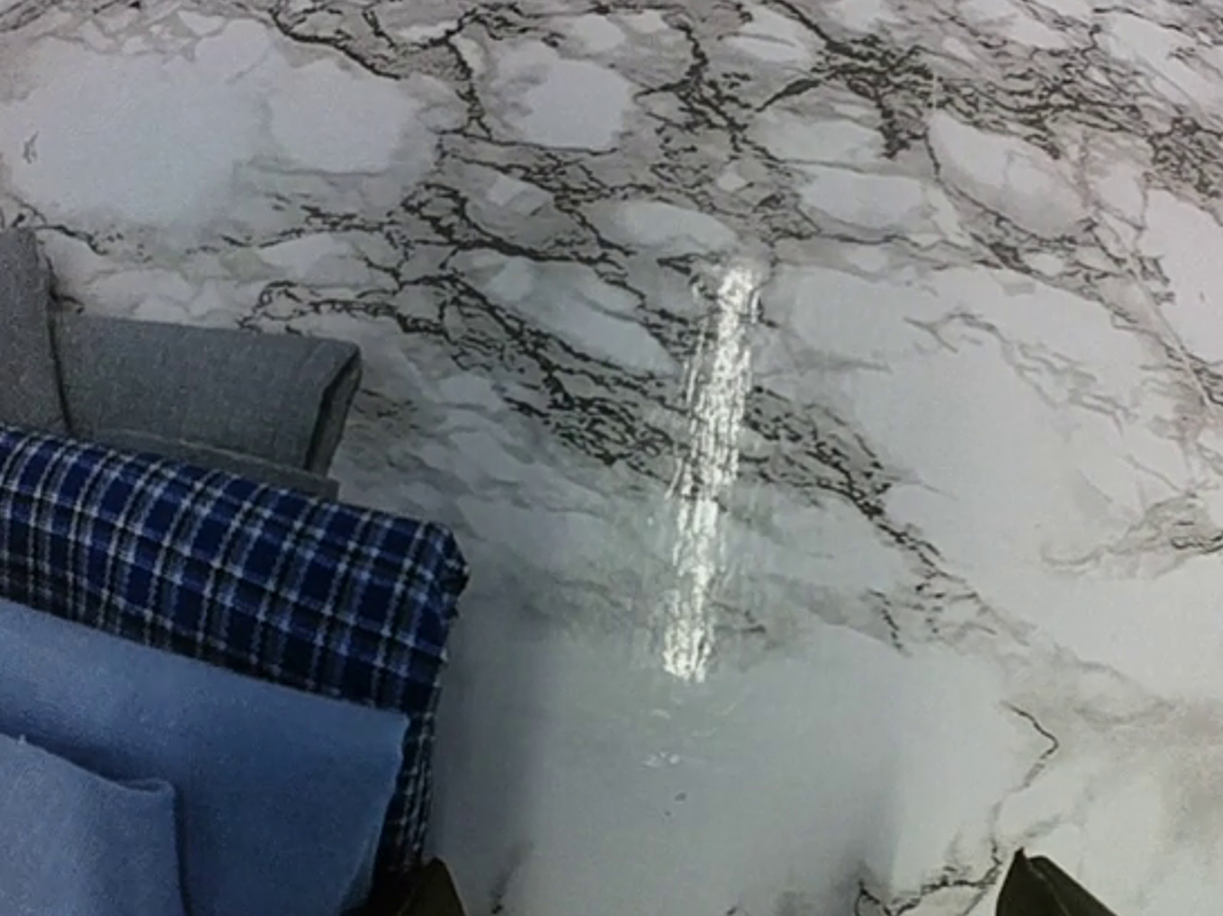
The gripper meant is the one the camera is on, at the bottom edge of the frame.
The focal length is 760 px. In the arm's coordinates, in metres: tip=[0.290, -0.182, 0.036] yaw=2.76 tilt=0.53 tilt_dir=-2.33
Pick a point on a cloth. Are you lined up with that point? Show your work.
Cloth: at (297, 591)
Where the gripper would land: (695, 839)
Gap right in the image ~ -0.050 m
Gap up in the image ~ 0.045 m
Image right, in the arm's axes = (cos(yaw), sin(yaw)) = (cos(2.76), sin(2.76)) = (-0.928, 0.372)
Image up, in the arm's axes = (-sin(yaw), cos(yaw)) = (-0.372, -0.928)
Move = gap right * image right + gap up * image up = -0.050 * (-0.928, 0.372) + 0.045 * (-0.372, -0.928) = (0.030, -0.060) m
Target = tip + move = (0.290, -0.182) + (0.030, -0.060) = (0.320, -0.242) m
Distance to move = sqrt(0.030**2 + (-0.060)**2) = 0.067 m
Lined up (within 0.02 m)? 0.067 >= 0.02, so no
